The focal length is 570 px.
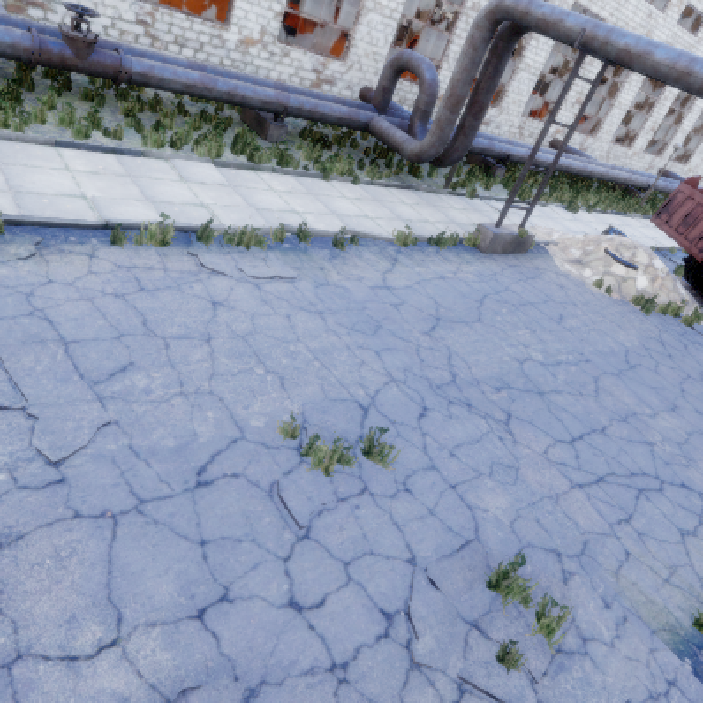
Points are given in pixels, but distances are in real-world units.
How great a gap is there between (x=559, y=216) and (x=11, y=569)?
1942 cm

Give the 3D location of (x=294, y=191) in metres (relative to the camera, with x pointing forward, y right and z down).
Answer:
(12.64, -1.25, -3.61)

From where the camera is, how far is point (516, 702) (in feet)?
15.1

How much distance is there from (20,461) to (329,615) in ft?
9.62

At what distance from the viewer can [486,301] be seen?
36.9ft

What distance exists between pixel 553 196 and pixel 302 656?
20152 millimetres

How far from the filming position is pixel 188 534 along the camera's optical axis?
197 inches

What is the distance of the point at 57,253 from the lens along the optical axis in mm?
7723

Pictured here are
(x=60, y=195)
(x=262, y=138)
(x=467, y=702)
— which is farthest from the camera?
(x=262, y=138)

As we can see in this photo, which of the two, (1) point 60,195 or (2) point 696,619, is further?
(1) point 60,195

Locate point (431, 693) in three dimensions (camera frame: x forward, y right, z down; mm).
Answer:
(4541, 647, 2677)

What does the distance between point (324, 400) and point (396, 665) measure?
3.16m

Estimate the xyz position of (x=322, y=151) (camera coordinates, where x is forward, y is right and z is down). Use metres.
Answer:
(15.24, -0.76, -5.49)

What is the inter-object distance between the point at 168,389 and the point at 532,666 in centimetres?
448

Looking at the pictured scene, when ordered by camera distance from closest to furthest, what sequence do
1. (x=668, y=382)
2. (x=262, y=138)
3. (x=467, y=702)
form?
(x=467, y=702)
(x=668, y=382)
(x=262, y=138)

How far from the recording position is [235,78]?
14.6 meters

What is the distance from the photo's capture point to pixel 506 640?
16.8 feet

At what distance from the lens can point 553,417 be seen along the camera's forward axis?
8.46m

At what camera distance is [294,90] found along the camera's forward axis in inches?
617

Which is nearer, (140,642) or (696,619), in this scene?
(140,642)

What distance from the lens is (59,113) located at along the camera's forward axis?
36.1 ft

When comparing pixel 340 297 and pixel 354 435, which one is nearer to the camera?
pixel 354 435

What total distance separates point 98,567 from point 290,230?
7220mm
